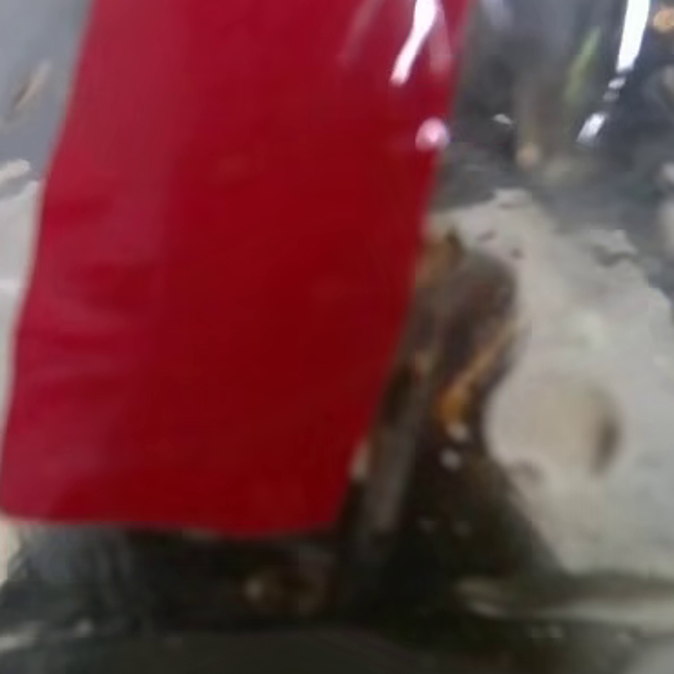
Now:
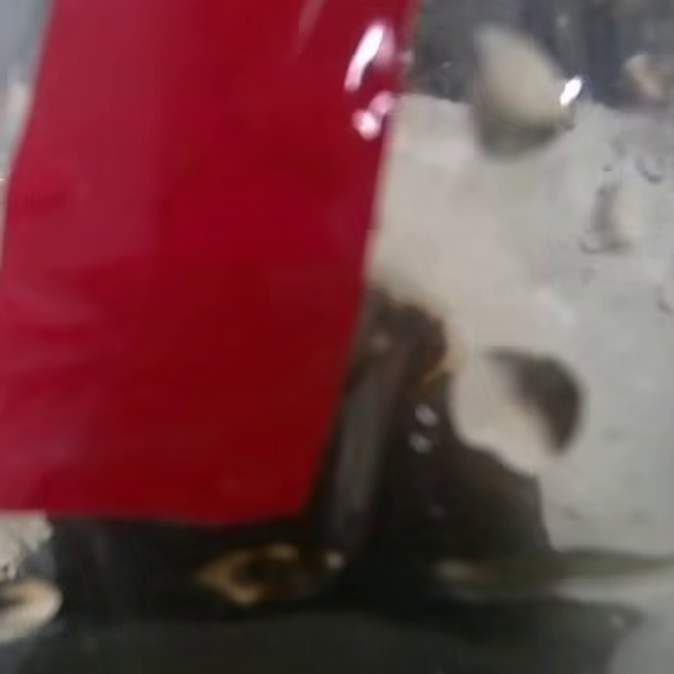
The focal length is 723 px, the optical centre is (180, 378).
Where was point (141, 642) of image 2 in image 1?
on the gripper
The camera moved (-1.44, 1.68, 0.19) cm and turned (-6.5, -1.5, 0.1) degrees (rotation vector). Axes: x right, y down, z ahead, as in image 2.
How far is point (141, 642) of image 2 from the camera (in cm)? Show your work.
Same point in image 1: it moves with the camera, so can't triangulate
Depth by eye: about 8.6 cm
